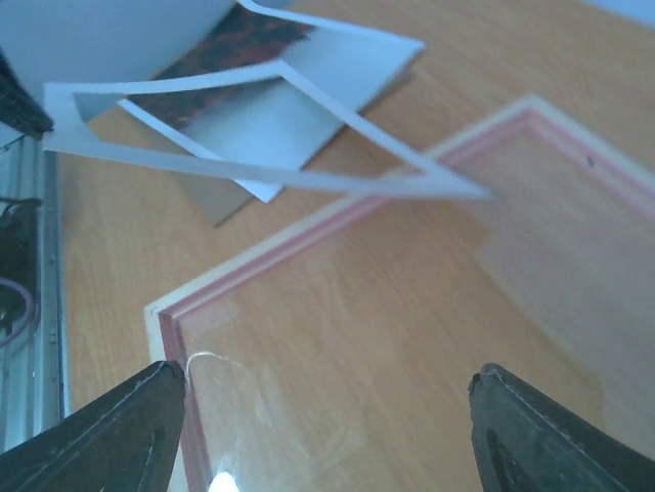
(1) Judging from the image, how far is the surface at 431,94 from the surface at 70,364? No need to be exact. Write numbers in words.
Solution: forty-eight centimetres
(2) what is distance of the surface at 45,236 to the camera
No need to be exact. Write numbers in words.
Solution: fifty-three centimetres
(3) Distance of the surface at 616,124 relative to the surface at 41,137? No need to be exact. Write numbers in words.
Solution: forty-five centimetres
